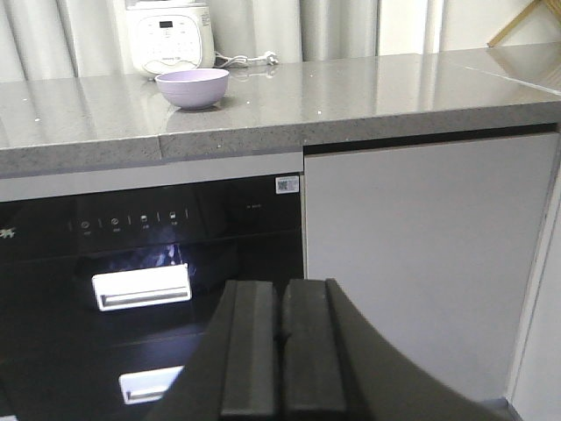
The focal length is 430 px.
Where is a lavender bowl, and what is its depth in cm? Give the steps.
Position in the image: (191, 89)
Edge pixels: (159, 89), (225, 89)
Apparent span = 225 - 159 = 66 px
Real span ≈ 11.6 cm
Distance from the camera = focal length × real span / apparent span = 430 × 11.6 / 66 = 75.6 cm
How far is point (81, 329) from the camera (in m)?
0.810
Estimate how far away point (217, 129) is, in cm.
67.9
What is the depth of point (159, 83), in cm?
76.2
